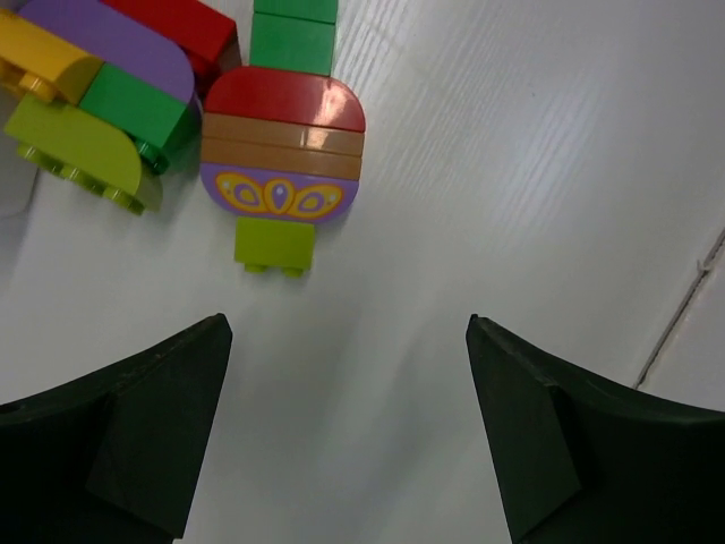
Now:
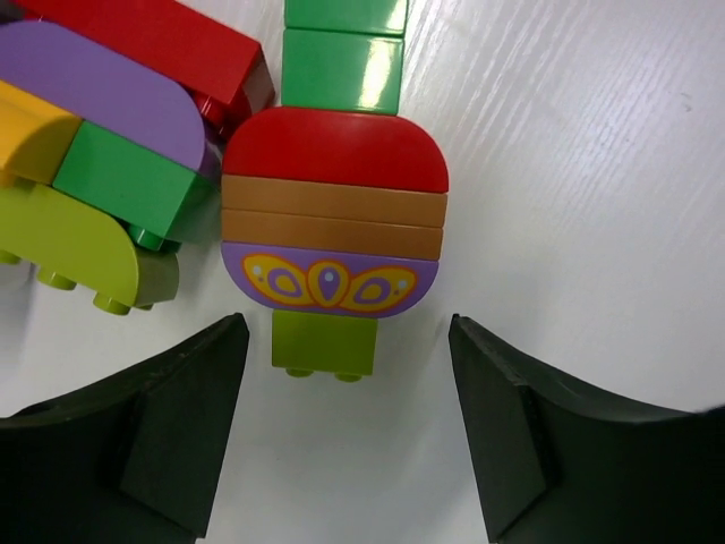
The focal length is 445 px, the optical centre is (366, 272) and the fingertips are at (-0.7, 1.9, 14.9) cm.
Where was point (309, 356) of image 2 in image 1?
[263, 252]
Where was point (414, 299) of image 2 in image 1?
[341, 209]
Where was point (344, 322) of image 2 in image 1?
[290, 226]
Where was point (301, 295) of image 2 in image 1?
[259, 204]
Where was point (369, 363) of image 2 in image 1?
[308, 258]
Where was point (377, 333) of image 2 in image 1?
[315, 237]
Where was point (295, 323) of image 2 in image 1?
[253, 227]
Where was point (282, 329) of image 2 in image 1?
[243, 231]
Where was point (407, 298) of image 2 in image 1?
[336, 208]
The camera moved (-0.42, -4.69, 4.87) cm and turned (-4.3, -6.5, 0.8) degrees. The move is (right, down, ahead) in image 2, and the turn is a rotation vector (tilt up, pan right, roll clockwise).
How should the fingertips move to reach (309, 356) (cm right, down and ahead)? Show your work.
Match in image 1: (263, 252)
Lens distortion: small
With the camera's turn undone = (263, 252) rotated by (4.3, 6.5, -0.8) degrees = (314, 220)
Disparity in y = 220 - 356 = -136 px
Pixels from centre = 220 - 272 = -52 px
Depth = (focal length * move down - pixels from centre * move ahead) / disparity = (445 * (-4.69) - (-52) * 4.87) / (-136) = (-2087.05 - (-253.24)) / (-136) = -1833.81 / (-136) = 13.5 cm
Right of the camera = (x - centre x) * depth / focal length = (309 - 366) * 13.5 / 445 = -1.7 cm
Down from the camera = (y - centre y) * depth / focal length = (356 - 272) * 13.5 / 445 = 2.5 cm
From the fingertips = (right, down, depth) - fingertips = (-1.7, 2.5, 13.5) - (-0.7, 1.9, 14.9) = (-1.0, 0.6, -1.4) cm
Is that point where the fingertips would close? yes
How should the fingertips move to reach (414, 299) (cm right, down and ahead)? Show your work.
Match in image 1: (341, 209)
Lens distortion: small
With the camera's turn undone = (341, 209) rotated by (4.3, 6.5, -0.8) degrees = (390, 174)
Disparity in y = 174 - 299 = -125 px
Pixels from centre = 174 - 272 = -98 px
Depth = (focal length * move down - pixels from centre * move ahead) / disparity = (445 * (-4.69) - (-98) * 4.87) / (-125) = (-2087.05 - (-477.26)) / (-125) = -1609.79 / (-125) = 12.9 cm
Right of the camera = (x - centre x) * depth / focal length = (414 - 366) * 12.9 / 445 = 1.4 cm
Down from the camera = (y - centre y) * depth / focal length = (299 - 272) * 12.9 / 445 = 0.8 cm
From the fingertips = (right, down, depth) - fingertips = (1.4, 0.8, 12.9) - (-0.7, 1.9, 14.9) = (2.1, -1.1, -2.0) cm
Is that point where the fingertips would close? no
